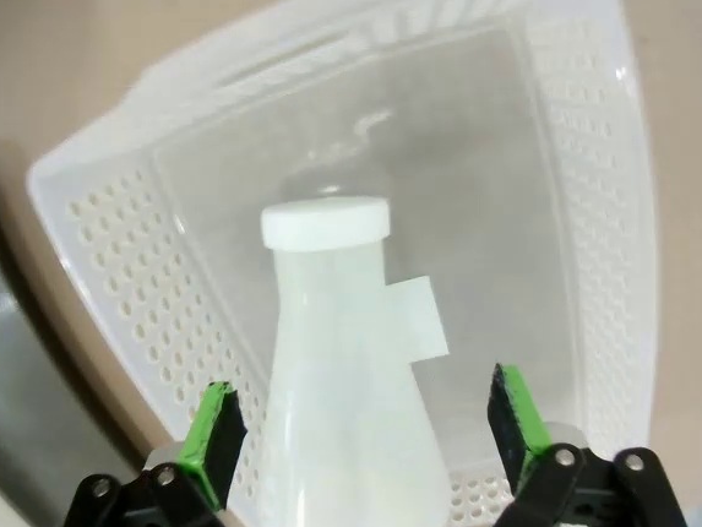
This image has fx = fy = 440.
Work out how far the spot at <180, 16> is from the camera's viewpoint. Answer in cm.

Depth: 17.6 centimetres.

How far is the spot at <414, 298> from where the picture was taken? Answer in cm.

It's 22.5 centimetres away.

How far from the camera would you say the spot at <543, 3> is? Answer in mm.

130 millimetres.

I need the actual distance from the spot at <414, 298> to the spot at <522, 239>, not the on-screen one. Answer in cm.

The distance is about 6.2 centimetres.

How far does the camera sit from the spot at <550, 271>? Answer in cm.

21.1 centimetres, roughly.

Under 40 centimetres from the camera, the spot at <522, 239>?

yes

